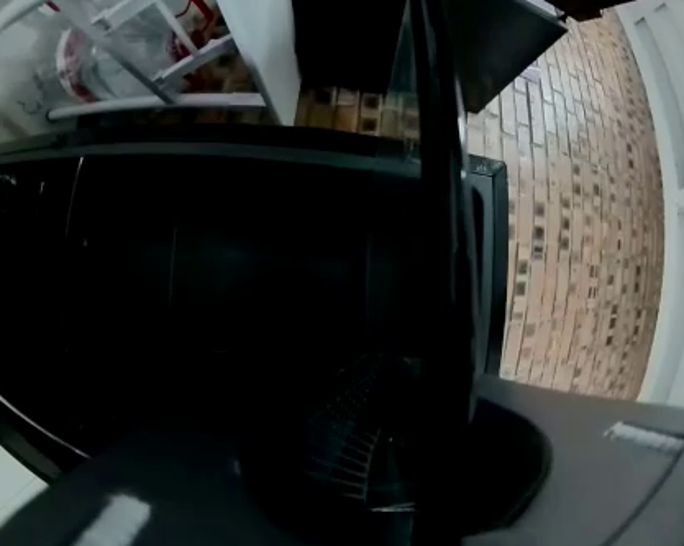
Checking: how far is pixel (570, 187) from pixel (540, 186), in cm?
14.4 cm.
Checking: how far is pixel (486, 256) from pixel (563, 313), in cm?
72.6 cm.
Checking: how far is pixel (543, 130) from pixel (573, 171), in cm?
17.8 cm.
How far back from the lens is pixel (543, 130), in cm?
53.8 cm.
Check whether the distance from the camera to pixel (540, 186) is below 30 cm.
Nope.
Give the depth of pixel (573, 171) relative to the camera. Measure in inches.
21.8 in.
